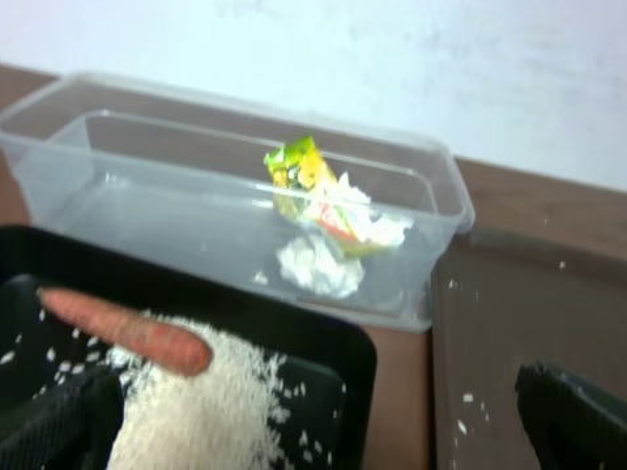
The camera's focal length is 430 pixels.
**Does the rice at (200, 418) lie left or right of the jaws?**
left

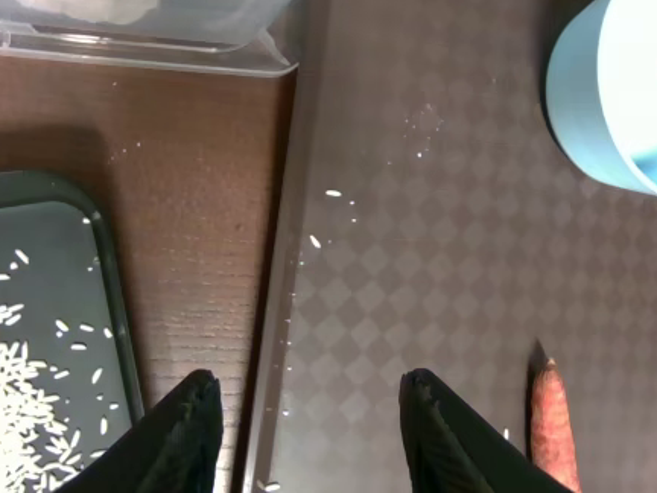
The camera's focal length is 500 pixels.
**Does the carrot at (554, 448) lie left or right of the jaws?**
right

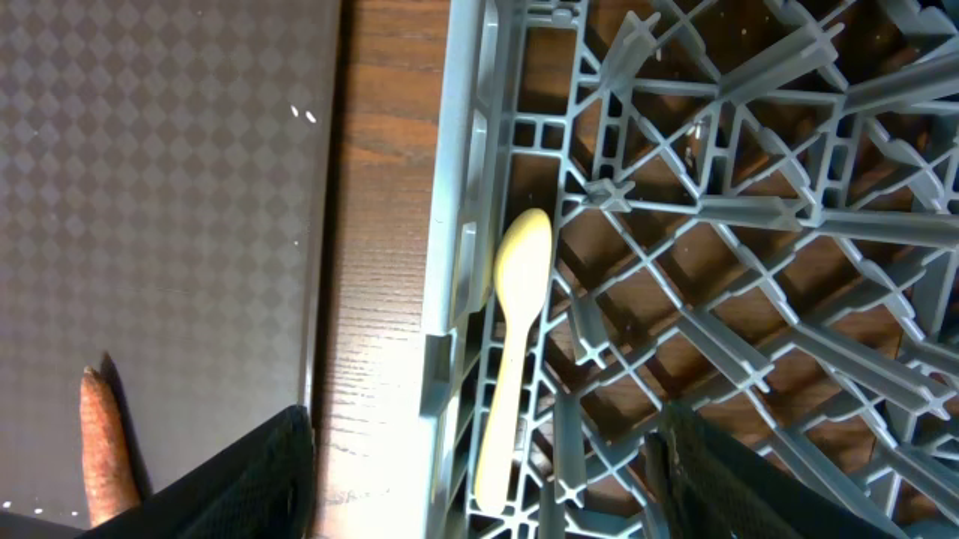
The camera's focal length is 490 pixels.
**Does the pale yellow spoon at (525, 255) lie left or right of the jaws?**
right

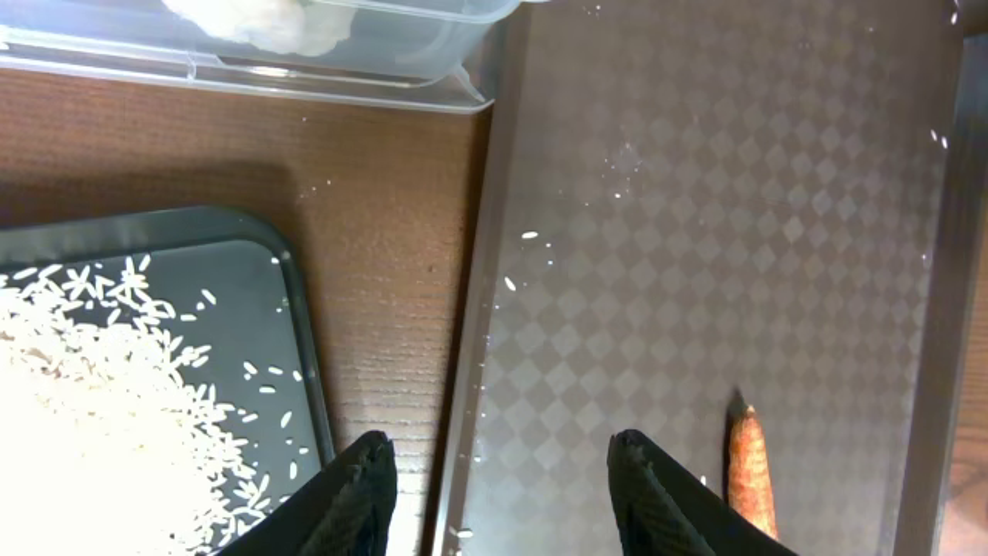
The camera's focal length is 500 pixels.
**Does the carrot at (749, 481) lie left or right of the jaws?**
right

